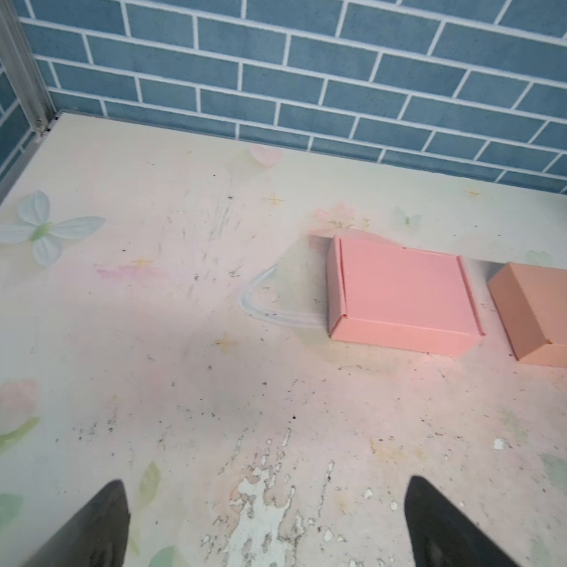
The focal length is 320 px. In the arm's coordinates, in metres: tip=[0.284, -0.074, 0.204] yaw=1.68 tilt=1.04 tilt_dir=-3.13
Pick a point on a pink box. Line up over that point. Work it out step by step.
Pink box: pixel (400, 296)
Where the gripper would land: (222, 517)
Offset right in the picture ≈ 0.175 m
Offset up in the picture ≈ 0.183 m
Picture right, in the arm's axes = (cos(yaw), sin(yaw)) = (cos(1.68), sin(1.68)) = (-0.109, 0.994)
Picture up, in the arm's axes = (-sin(yaw), cos(yaw)) = (-0.994, -0.109)
Move = offset right × picture right + offset up × picture up = 0.175 × (-0.109, 0.994) + 0.183 × (-0.994, -0.109) = (-0.201, 0.154) m
Target = tip + move = (0.284, -0.074) + (-0.201, 0.154) = (0.083, 0.080) m
Length of the move = √((-0.201)² + 0.154²) = 0.253 m
Lined up already (within 0.02 m)? 0.253 ≥ 0.02, so no
